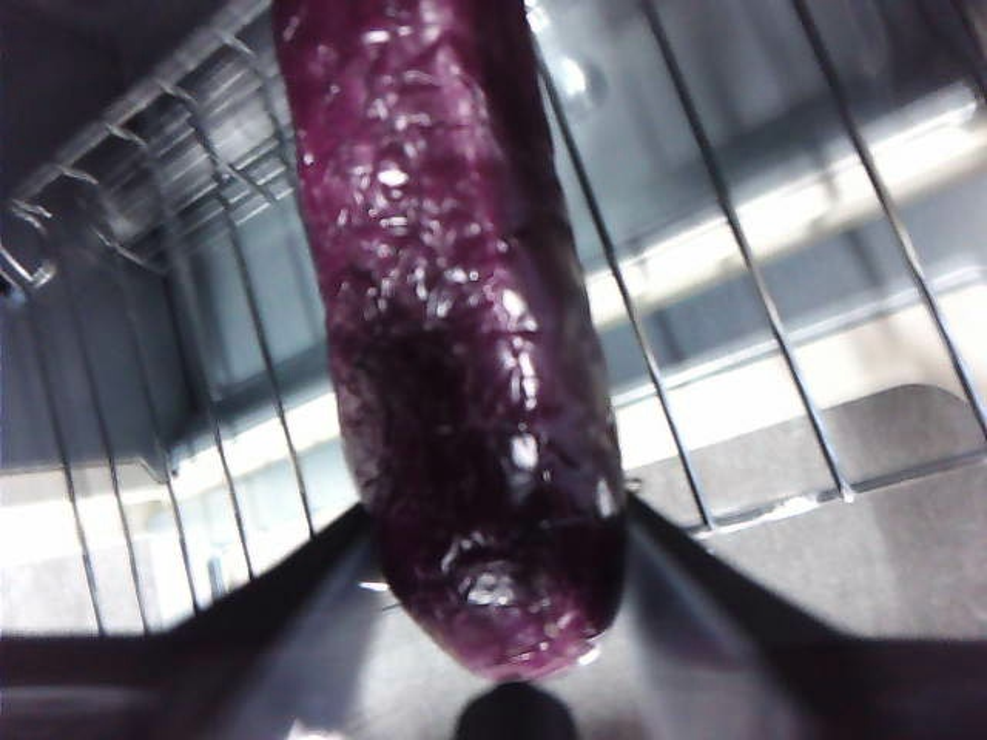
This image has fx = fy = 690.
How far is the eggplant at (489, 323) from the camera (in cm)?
10.2
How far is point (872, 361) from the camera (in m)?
0.148
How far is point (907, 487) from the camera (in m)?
0.181
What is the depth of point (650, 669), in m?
0.107
